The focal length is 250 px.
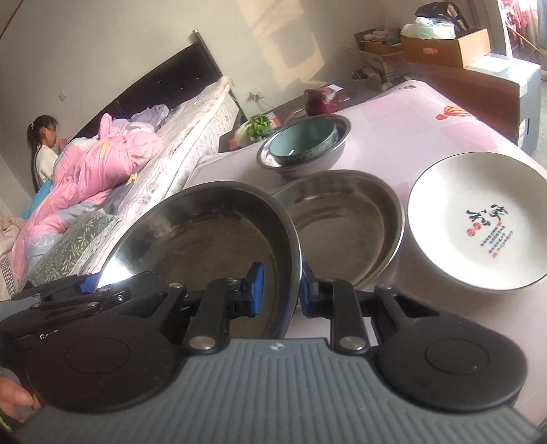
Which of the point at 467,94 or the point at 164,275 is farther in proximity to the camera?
the point at 467,94

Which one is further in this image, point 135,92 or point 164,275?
point 135,92

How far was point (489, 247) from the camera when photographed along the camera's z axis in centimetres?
18.8

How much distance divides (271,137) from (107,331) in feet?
1.500

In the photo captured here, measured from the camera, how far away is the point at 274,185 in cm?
43.7

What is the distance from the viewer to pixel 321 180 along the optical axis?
343mm

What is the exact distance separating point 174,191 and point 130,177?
0.616 feet

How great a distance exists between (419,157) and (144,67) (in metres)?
2.095

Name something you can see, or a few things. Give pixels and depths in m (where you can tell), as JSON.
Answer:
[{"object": "teal bowl", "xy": [302, 140], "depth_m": 0.439}, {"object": "steel bowl", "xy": [328, 161], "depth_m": 0.378}, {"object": "child", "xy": [42, 146]}]

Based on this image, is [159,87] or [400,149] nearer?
[400,149]

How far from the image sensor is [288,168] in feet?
1.227

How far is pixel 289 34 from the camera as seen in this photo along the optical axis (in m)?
1.559

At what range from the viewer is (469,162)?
24.3cm

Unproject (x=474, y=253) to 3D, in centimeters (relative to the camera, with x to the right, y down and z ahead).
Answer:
(19.4, 4.4, 19.5)

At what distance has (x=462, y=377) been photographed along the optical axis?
0.035m

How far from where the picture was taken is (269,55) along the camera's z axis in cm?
166.2

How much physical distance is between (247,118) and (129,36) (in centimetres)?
125.6

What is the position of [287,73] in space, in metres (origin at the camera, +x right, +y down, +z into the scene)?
(0.082, -1.031, 1.757)
